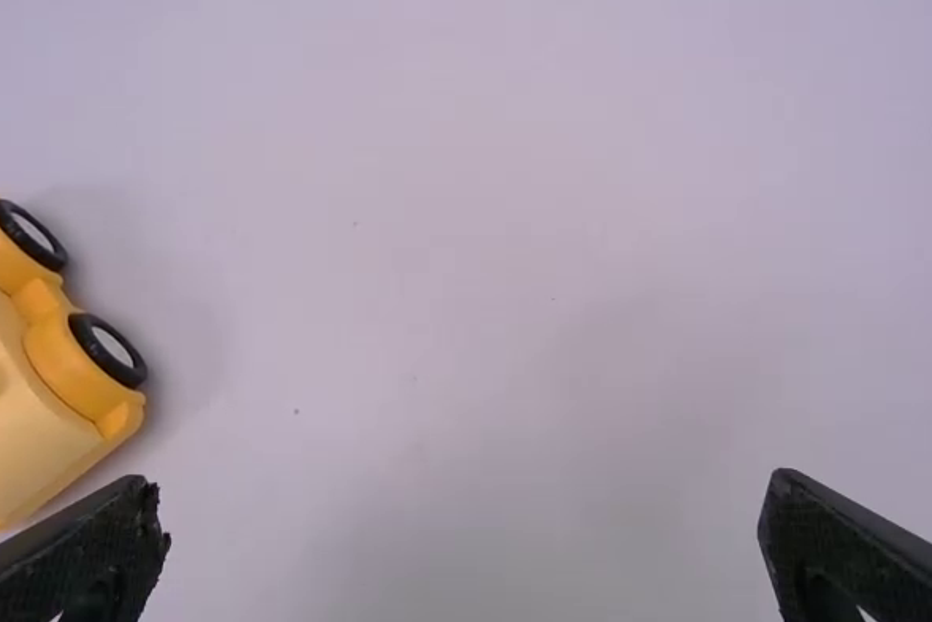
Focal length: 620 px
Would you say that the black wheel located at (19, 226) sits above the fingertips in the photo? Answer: yes
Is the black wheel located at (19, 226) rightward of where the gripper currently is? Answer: no
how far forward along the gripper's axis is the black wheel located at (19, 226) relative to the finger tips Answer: 9.9 centimetres
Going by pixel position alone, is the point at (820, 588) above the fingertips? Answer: no
